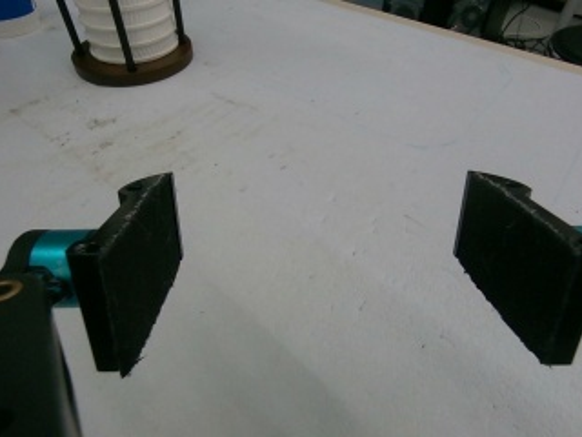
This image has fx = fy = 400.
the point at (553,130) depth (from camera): 11.5 in
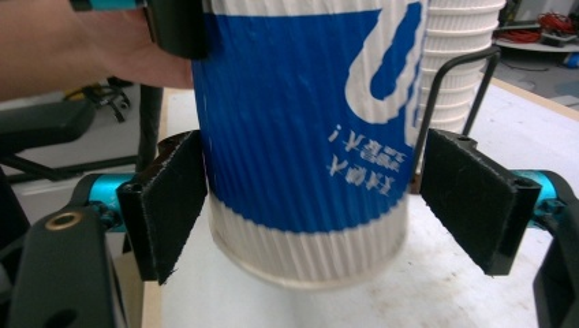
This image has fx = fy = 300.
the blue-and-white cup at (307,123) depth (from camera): 3.2 in
